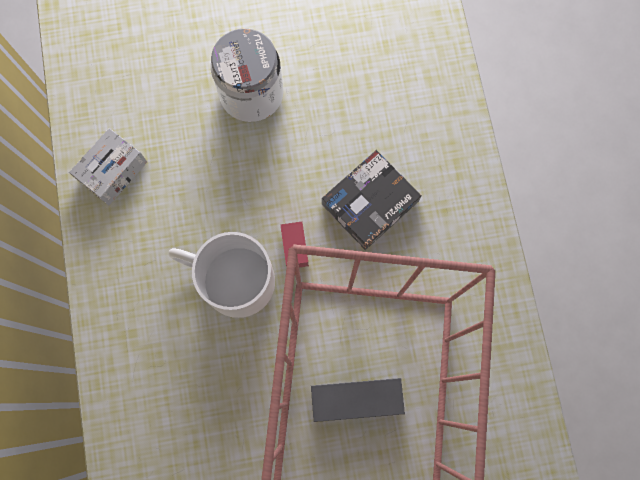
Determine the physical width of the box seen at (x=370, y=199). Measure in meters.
0.092 m wide.

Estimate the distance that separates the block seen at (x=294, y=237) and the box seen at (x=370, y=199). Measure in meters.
Somewhere around 0.099 m.

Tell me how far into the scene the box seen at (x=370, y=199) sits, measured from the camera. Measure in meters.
Depth: 0.830 m.

